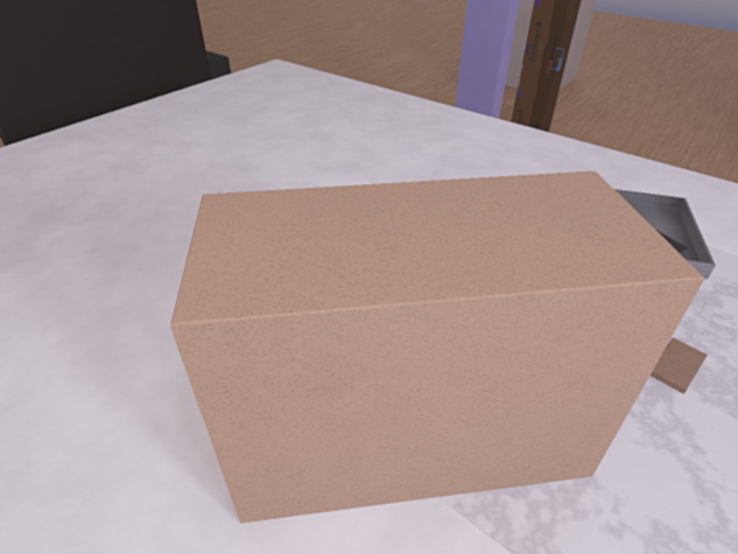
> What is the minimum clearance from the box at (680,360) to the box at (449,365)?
8.8 centimeters
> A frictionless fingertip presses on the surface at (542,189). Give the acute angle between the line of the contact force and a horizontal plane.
90°
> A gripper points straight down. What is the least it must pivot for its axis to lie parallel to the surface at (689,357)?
90°
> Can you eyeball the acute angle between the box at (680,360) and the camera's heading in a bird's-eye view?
45°
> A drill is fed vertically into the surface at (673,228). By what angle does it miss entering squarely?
0°
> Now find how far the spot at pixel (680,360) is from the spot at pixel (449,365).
27.8 centimeters
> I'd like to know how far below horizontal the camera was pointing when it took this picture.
40°
